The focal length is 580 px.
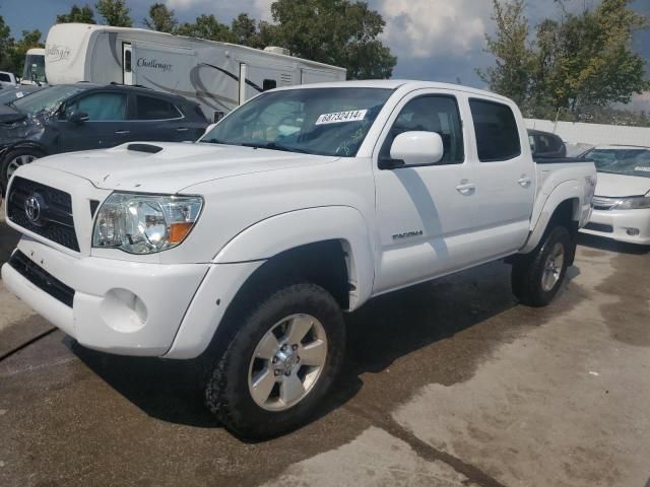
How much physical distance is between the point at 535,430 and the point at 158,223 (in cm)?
234

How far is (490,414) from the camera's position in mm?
3414

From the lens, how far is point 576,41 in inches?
1089

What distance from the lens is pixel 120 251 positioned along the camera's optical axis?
2490 mm

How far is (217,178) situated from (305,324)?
0.88 metres

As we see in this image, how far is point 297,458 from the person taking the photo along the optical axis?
2.83 metres

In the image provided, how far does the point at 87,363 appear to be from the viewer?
3.63 m

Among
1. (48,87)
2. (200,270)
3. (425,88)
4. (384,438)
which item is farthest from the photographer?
(48,87)

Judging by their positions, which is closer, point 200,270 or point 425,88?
point 200,270

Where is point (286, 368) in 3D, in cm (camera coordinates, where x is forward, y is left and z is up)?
(296, 19, -64)

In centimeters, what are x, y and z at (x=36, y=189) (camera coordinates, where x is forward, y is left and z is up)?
(296, 146, 27)

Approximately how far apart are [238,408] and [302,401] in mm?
434

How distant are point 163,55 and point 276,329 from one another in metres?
10.6

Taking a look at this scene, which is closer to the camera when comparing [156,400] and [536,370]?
[156,400]

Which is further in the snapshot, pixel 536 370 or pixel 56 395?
pixel 536 370

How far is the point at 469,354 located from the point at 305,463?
1889mm

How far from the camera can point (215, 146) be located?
12.0 feet

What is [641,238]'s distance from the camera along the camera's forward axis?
8164 mm

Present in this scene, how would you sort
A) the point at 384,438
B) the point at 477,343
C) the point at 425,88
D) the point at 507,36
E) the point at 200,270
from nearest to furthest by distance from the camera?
the point at 200,270
the point at 384,438
the point at 425,88
the point at 477,343
the point at 507,36

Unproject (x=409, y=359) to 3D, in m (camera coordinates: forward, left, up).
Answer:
(4.09, -0.59, -0.81)

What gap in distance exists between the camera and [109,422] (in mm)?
3018

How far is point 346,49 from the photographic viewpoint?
33906 millimetres

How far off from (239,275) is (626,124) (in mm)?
25810
